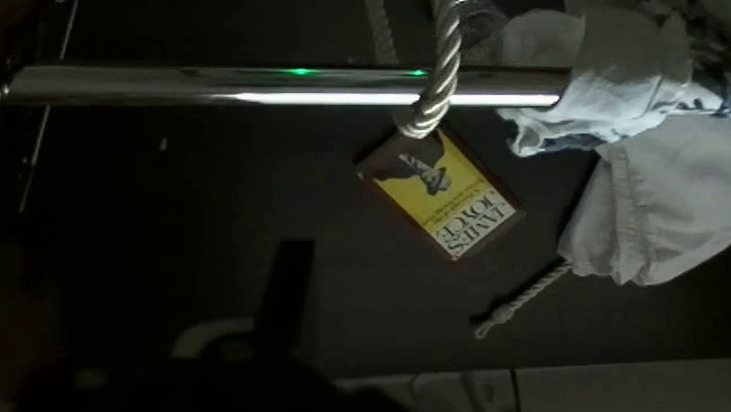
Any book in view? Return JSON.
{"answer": true}
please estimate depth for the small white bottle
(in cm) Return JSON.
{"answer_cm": null}
